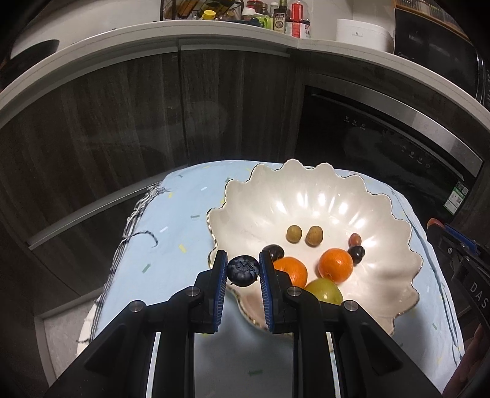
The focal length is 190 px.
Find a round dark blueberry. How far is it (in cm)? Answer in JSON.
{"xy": [243, 271], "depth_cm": 10.8}
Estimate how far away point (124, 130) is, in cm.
33.6
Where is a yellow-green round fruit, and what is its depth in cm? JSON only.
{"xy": [324, 291], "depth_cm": 15.7}
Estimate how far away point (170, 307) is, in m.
0.063
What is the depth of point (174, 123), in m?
0.405
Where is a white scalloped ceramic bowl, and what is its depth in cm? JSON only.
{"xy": [382, 245], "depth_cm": 22.4}
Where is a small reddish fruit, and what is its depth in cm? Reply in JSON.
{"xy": [355, 238], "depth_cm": 24.0}
